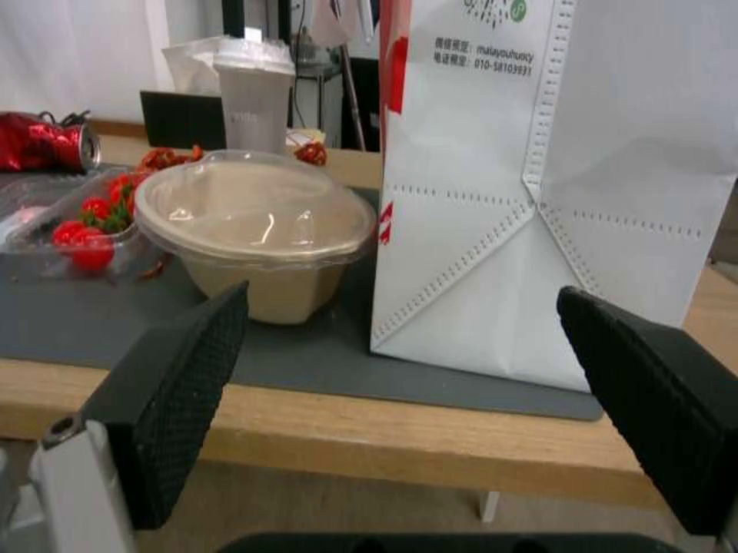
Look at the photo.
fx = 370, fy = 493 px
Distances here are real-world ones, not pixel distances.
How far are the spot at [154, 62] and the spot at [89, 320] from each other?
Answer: ~24.1 inches
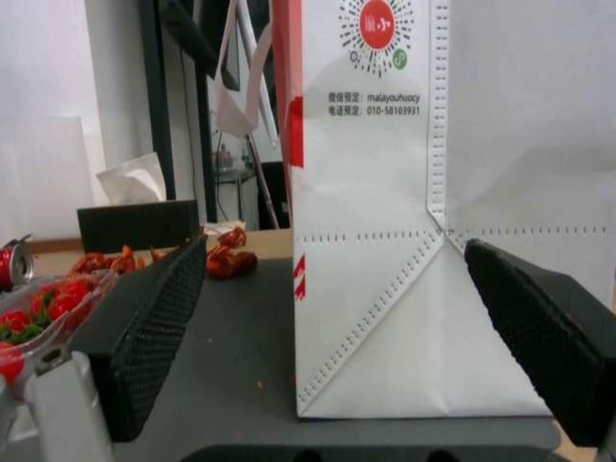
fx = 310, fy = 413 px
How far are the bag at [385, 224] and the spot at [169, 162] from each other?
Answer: ~33.9 inches
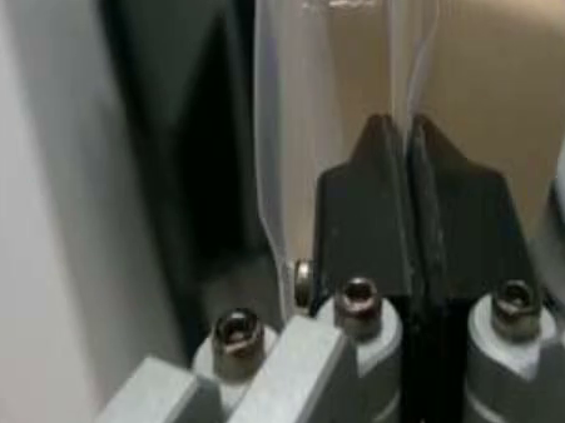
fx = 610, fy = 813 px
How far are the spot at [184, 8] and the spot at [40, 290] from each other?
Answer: ~15.2 inches
